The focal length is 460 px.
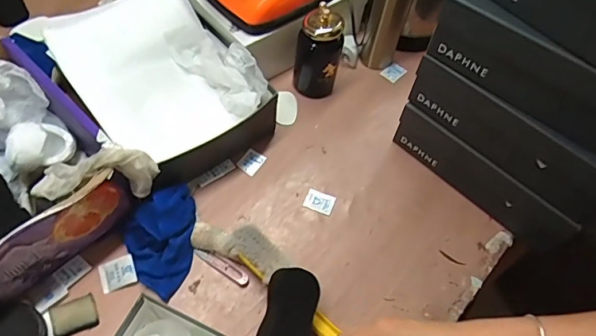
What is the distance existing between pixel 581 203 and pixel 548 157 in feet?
0.28

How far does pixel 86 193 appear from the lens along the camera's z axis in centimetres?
55.3

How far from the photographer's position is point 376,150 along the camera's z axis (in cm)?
80.9

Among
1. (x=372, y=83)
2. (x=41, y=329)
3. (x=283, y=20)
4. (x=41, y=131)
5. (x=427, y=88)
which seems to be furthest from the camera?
(x=372, y=83)

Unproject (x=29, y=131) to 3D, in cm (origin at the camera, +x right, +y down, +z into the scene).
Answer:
(-38.0, -5.2, 63.0)

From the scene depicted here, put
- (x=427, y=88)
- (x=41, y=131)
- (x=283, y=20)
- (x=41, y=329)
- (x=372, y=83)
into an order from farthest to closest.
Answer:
1. (x=372, y=83)
2. (x=283, y=20)
3. (x=427, y=88)
4. (x=41, y=131)
5. (x=41, y=329)

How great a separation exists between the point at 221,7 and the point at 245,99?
0.19 metres

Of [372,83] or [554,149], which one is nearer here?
[554,149]

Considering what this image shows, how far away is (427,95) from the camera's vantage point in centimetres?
70.8

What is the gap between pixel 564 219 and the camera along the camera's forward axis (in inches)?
26.29

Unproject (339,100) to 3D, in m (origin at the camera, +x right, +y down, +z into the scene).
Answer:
(0.075, -0.121, 0.844)

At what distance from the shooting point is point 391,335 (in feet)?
1.31

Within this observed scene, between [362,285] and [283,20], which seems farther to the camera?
[283,20]

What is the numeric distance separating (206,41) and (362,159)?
1.080 ft

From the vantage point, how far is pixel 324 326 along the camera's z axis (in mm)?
619

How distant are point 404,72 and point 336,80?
0.14m

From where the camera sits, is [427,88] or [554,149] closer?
[554,149]

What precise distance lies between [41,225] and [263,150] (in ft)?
1.25

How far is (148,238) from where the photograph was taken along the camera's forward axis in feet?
2.13

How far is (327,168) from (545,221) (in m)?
0.33

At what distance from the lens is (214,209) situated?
29.06 inches

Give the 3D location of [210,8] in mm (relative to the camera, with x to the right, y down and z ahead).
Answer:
(-151, -275, 794)

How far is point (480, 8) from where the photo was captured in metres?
0.58
